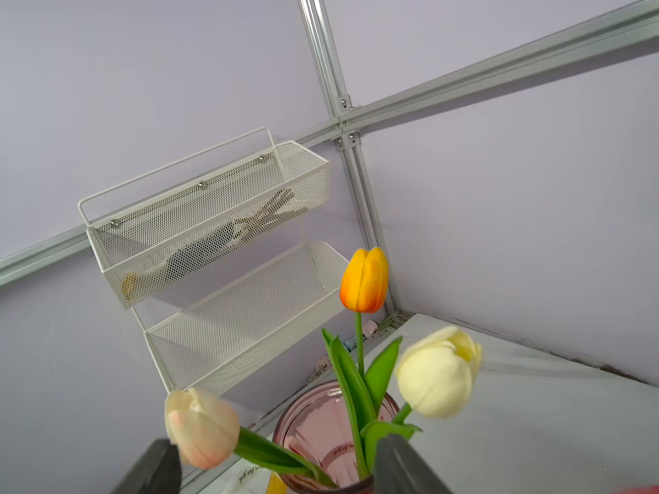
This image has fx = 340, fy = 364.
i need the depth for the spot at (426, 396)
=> Approximately 6.8 inches.
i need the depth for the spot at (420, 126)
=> Approximately 22.6 inches.
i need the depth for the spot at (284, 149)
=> Approximately 22.2 inches.
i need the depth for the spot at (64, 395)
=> Approximately 17.5 inches.
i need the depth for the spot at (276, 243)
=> Approximately 24.3 inches.
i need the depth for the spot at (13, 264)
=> Approximately 15.2 inches.
